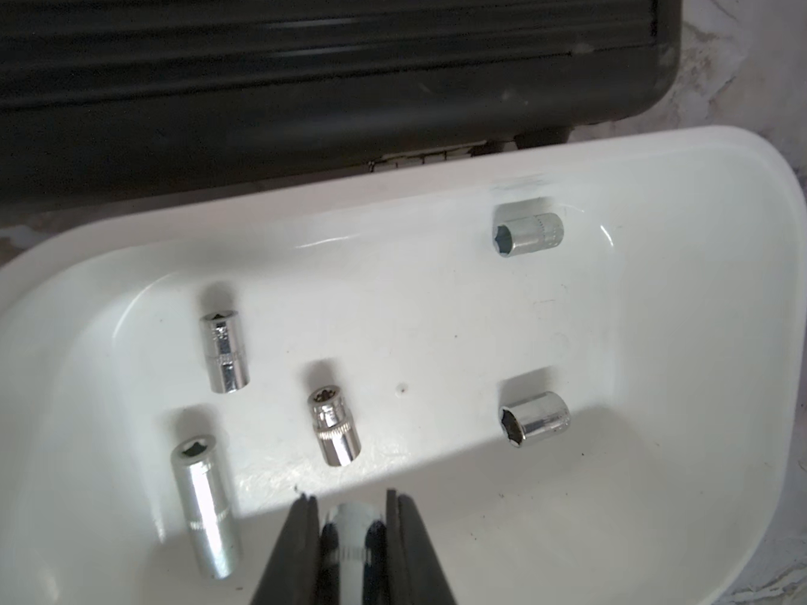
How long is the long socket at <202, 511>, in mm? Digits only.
50
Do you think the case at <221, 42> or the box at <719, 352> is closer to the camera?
case
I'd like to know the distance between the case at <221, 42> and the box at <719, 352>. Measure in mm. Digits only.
192
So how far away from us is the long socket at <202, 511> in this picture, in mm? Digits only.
145
